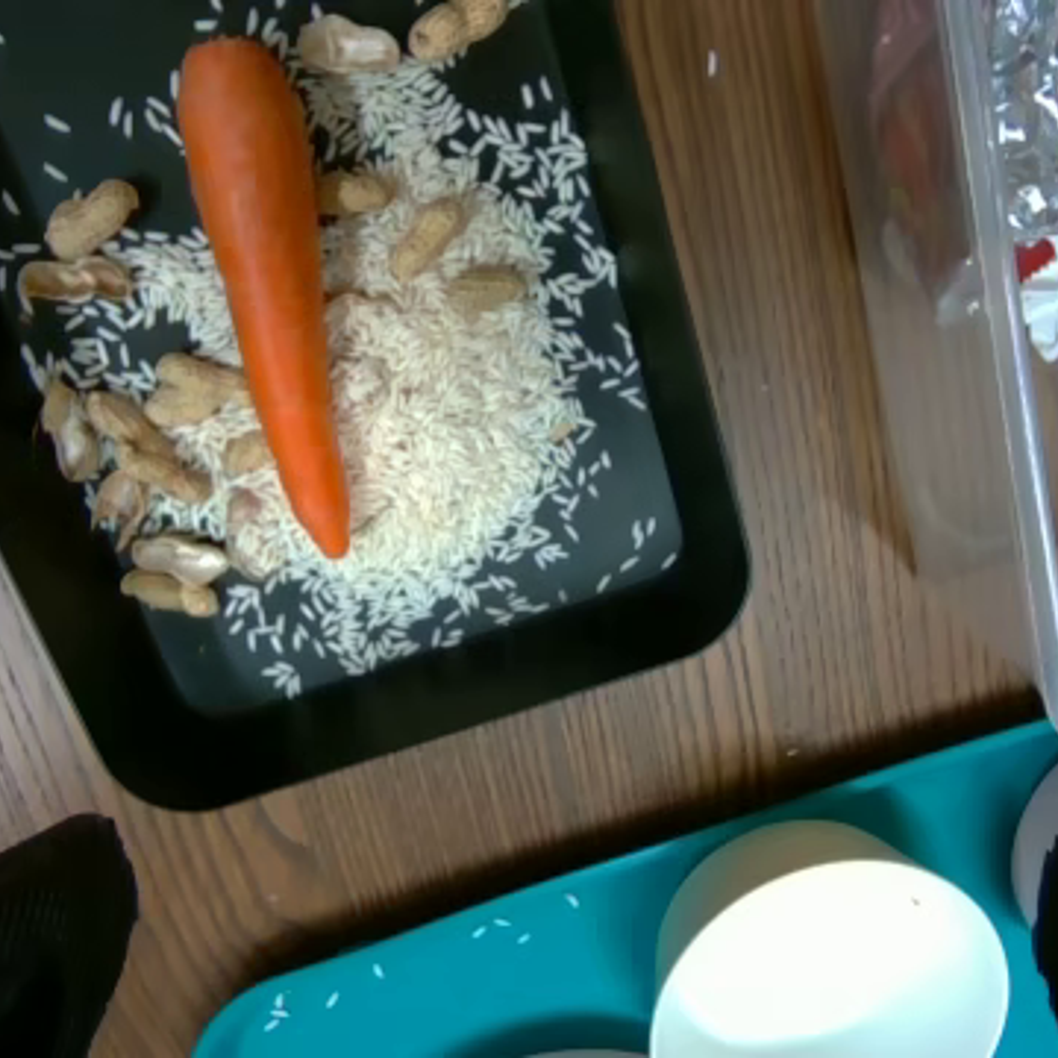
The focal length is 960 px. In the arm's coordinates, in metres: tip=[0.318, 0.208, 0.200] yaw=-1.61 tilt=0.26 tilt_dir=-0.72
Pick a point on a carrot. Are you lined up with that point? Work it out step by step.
Carrot: at (242, 113)
Spot straight below the gripper: (476, 477)
Error right in the image ≈ -0.056 m
Error up in the image ≈ 0.095 m
Image right, in the arm's axes = (cos(yaw), sin(yaw)) = (cos(-1.61), sin(-1.61)) = (-0.039, -0.999)
Image up, in the arm's axes = (-sin(yaw), cos(yaw)) = (0.999, -0.039)
Move = error right × image right + error up × image up = -0.056 × (-0.039, -0.999) + 0.095 × (0.999, -0.039) = (0.097, 0.052) m
Target = tip + move = (0.318, 0.208) + (0.097, 0.052) = (0.415, 0.260) m
Distance to move = √(0.097² + 0.052²) = 0.110 m
Lined up (within 0.02 m)? 0.110 ≥ 0.02, so no
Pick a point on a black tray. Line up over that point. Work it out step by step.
Black tray: at (204, 739)
Spot straight below the gripper: (476, 477)
Error right in the image ≈ -0.085 m
Error up in the image ≈ -0.079 m
Image right, in the arm's axes = (cos(yaw), sin(yaw)) = (cos(-1.61), sin(-1.61)) = (-0.039, -0.999)
Image up, in the arm's axes = (-sin(yaw), cos(yaw)) = (0.999, -0.039)
Move = error right × image right + error up × image up = -0.085 × (-0.039, -0.999) + (-0.079) × (0.999, -0.039) = (-0.076, 0.088) m
Target = tip + move = (0.318, 0.208) + (-0.076, 0.088) = (0.242, 0.296) m
Distance to move = √((-0.076)² + 0.088²) = 0.116 m
Lined up before the move (within 0.02 m)? 0.116 ≥ 0.02, so no
